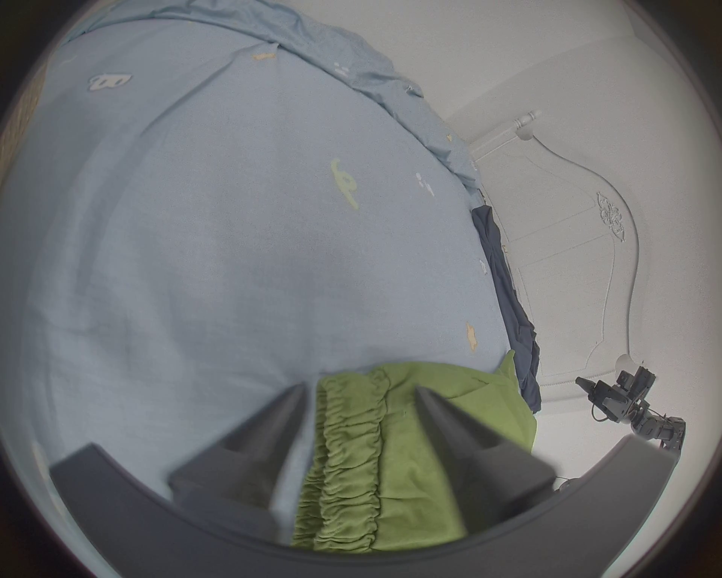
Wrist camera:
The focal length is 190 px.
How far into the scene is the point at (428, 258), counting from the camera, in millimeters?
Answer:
201 millimeters
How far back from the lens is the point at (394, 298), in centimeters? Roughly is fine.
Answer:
14 centimeters
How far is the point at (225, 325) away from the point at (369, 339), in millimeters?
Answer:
77 millimeters
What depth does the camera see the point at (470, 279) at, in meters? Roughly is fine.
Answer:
0.29 meters
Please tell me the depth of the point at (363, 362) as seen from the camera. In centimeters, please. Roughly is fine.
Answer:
11 centimeters
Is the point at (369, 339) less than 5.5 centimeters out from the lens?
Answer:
no
